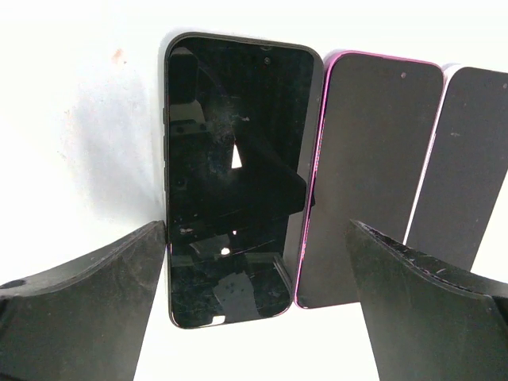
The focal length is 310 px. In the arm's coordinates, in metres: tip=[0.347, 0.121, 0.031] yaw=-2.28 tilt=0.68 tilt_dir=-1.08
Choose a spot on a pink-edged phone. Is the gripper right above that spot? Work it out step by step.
Pink-edged phone: at (369, 175)
Going straight down, the gripper lands at: (249, 220)
Offset right in the picture ≈ 0.069 m
Offset up in the picture ≈ 0.020 m
Picture right, in the arm's axes = (cos(yaw), sin(yaw)) = (cos(-2.28), sin(-2.28)) = (-0.651, -0.759)
Picture up, in the arm's axes = (-sin(yaw), cos(yaw)) = (0.759, -0.651)
Move = offset right × picture right + offset up × picture up = 0.069 × (-0.651, -0.759) + 0.020 × (0.759, -0.651) = (-0.030, -0.065) m
Goal = tip + move = (0.347, 0.121) + (-0.030, -0.065) = (0.317, 0.056) m
Length of the move = √((-0.030)² + (-0.065)²) = 0.072 m
Lined up (within 0.02 m)? 0.072 ≥ 0.02, so no
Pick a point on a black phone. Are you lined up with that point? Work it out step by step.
Black phone: at (230, 175)
Going straight down, the gripper lands at: (249, 220)
Offset right in the picture ≈ -0.009 m
Offset up in the picture ≈ 0.025 m
Picture right, in the arm's axes = (cos(yaw), sin(yaw)) = (cos(-2.28), sin(-2.28)) = (-0.651, -0.759)
Picture up, in the arm's axes = (-sin(yaw), cos(yaw)) = (0.759, -0.651)
Move = offset right × picture right + offset up × picture up = -0.009 × (-0.651, -0.759) + 0.025 × (0.759, -0.651) = (0.025, -0.009) m
Goal = tip + move = (0.347, 0.121) + (0.025, -0.009) = (0.372, 0.112) m
Length of the move = √(0.025² + (-0.009)²) = 0.027 m
Lined up (within 0.02 m)? 0.027 ≥ 0.02, so no
